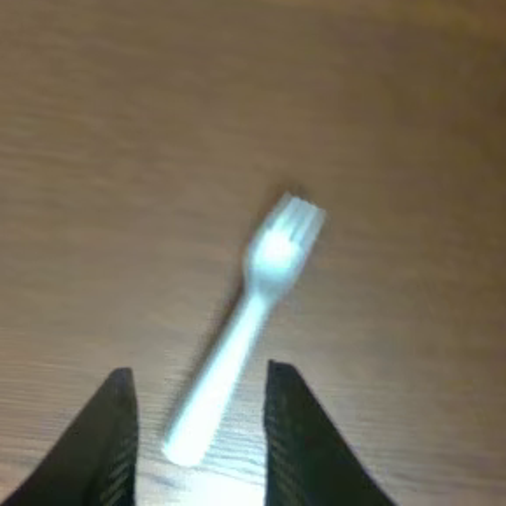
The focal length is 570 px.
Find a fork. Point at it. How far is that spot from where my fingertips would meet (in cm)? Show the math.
Where the fingertips would meet: pixel (186, 398), depth ≈ 9.5 cm
Fork: pixel (284, 240), depth ≈ 31.0 cm
Ahead = object depth - fingertip depth = 31.0 - 9.5 = 21.5 cm
Right of the fingertips ≈ 5.3 cm
Down from the fingertips ≈ -0.7 cm
Distance = √(ahead² + right² + down²) = √(21.5² + 5.3² + (-0.7)²) = 22.2 cm
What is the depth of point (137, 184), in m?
0.30
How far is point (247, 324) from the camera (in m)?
0.31
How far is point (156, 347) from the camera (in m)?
0.31
